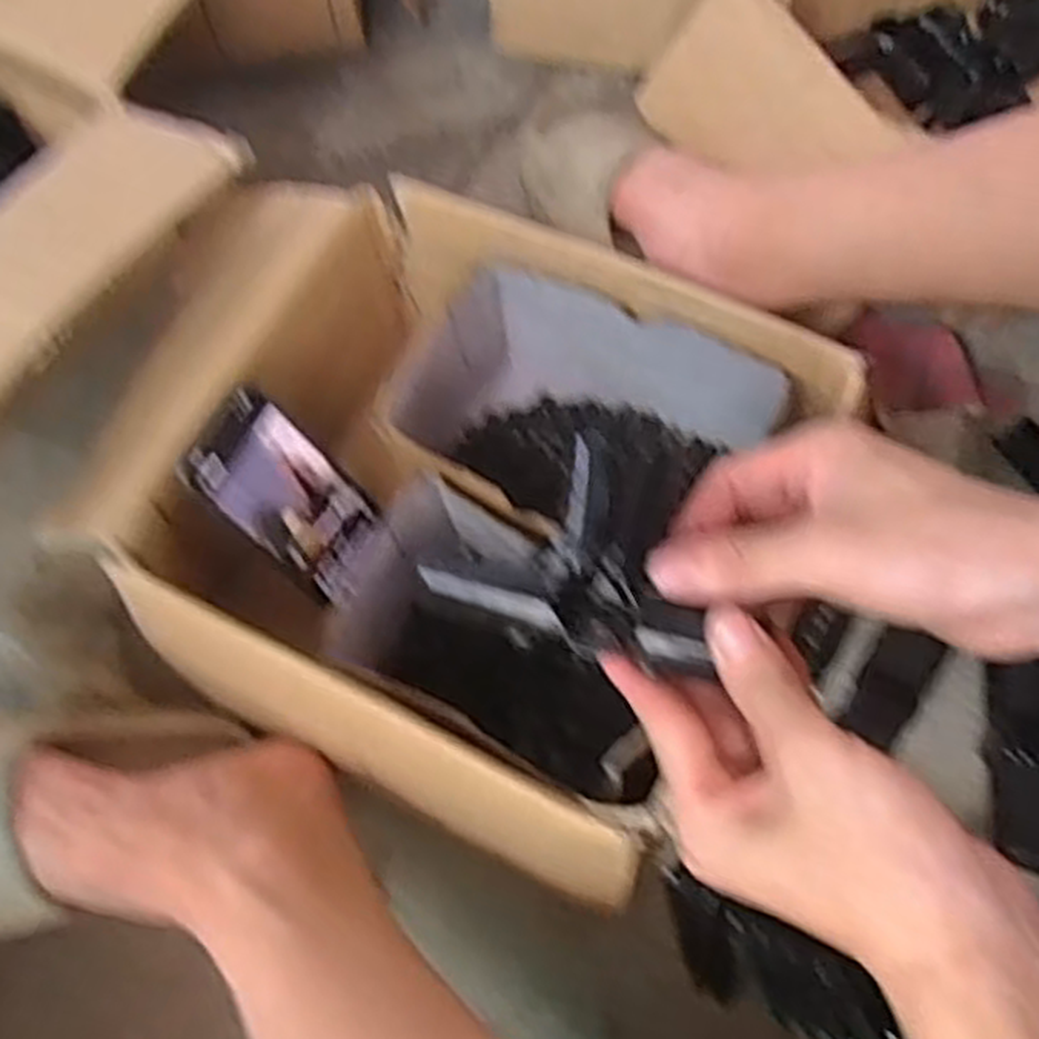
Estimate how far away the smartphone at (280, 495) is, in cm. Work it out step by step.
Edge pixels: (204, 427), (355, 555)
Real size across the line of sight ≈ 11.6 cm
Apparent size = sqrt((355 - 204)^2 + (555 - 427)^2) = 198 px
Focal length ≈ 980 px
Depth = focal length * real size / apparent size = 980 * 11.6 / 198 = 57.4 cm
